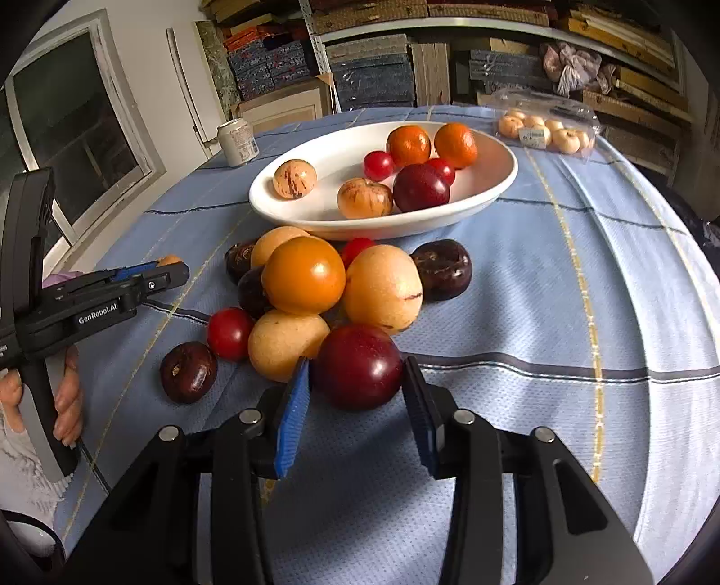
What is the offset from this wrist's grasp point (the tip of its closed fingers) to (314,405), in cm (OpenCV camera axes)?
(-2.2, 1.9, 0.2)

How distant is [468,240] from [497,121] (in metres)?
0.293

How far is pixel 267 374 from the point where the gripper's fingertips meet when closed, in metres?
0.046

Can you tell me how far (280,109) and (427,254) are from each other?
4.727ft

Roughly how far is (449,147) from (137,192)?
1.407m

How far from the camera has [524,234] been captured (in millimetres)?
180

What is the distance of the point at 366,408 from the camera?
109mm

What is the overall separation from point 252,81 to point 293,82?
0.941ft

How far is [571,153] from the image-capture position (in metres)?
0.260

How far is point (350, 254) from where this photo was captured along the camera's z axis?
168 millimetres

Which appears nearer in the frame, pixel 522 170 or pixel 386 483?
pixel 386 483

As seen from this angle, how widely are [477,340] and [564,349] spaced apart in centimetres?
5.3

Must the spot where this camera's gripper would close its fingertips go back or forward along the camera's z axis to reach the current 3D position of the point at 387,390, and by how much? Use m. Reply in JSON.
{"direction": "back", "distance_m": 0.022}

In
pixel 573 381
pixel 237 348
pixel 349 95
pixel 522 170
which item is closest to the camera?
pixel 573 381

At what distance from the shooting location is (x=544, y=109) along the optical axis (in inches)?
10.72

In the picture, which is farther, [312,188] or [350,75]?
[350,75]

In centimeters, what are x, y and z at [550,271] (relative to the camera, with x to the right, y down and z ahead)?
(13.2, -1.7, 15.3)

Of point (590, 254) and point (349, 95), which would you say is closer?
point (590, 254)

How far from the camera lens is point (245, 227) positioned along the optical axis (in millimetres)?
265

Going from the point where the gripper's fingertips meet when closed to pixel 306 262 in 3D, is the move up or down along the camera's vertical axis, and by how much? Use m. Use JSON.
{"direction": "up", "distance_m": 0.051}

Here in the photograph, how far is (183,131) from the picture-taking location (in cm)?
107.8

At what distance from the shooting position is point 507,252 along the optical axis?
17.2cm

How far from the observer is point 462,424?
0.072 metres

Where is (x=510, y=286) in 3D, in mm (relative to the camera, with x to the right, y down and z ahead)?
(96, -6, 152)

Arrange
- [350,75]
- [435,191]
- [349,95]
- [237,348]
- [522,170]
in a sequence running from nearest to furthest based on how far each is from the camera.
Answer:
[237,348] < [435,191] < [522,170] < [350,75] < [349,95]

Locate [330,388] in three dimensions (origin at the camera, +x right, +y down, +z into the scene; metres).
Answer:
(-0.010, 0.038, 0.110)
